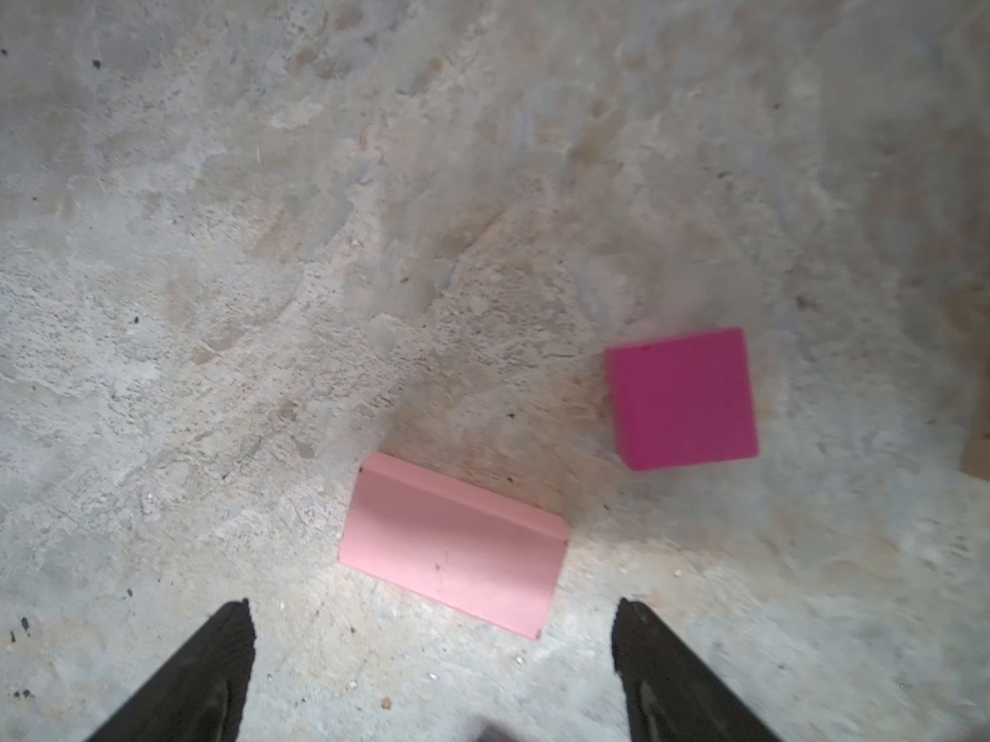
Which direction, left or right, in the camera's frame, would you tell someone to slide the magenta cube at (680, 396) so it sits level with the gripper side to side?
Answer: left
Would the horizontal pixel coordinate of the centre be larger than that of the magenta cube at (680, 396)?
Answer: no
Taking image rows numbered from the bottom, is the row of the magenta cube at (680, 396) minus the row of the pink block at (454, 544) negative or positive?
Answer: positive
